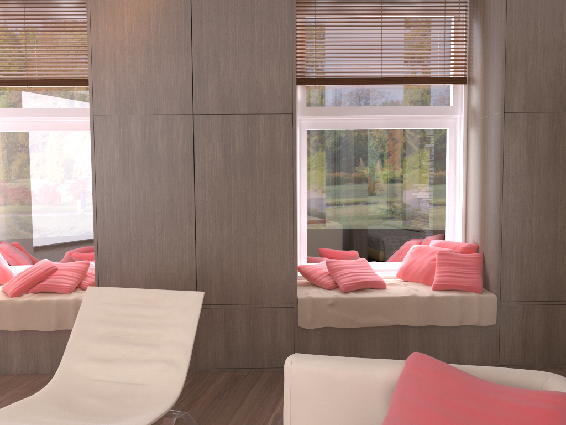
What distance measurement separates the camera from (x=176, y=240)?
3401 mm

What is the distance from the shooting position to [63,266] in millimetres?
3781

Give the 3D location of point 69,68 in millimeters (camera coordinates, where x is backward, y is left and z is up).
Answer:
(-3963, 1727, 1164)

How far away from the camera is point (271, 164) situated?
3.37 metres

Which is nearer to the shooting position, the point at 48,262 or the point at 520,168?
the point at 520,168

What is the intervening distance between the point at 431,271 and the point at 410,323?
1.63ft

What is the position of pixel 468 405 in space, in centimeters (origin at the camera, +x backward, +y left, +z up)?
(-132, -50, -52)

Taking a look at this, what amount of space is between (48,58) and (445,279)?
11.5 feet

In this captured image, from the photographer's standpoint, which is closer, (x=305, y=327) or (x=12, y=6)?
(x=305, y=327)

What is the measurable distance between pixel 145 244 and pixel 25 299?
93 cm

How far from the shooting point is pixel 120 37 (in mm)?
3309

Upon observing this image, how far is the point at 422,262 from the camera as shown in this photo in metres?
3.83

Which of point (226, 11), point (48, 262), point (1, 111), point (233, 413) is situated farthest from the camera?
point (1, 111)

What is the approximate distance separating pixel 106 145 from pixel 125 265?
2.74 feet

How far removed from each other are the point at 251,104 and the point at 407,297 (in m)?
1.72

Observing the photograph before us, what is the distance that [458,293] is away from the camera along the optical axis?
3.48 meters

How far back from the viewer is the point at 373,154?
4.09 metres

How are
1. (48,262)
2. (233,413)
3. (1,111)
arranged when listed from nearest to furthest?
1. (233,413)
2. (48,262)
3. (1,111)

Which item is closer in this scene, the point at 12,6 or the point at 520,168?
the point at 520,168

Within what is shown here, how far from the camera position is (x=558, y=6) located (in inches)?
131

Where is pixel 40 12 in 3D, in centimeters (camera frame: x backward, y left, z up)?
(-392, 194, 160)

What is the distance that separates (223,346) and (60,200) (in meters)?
1.89

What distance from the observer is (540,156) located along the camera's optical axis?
133 inches
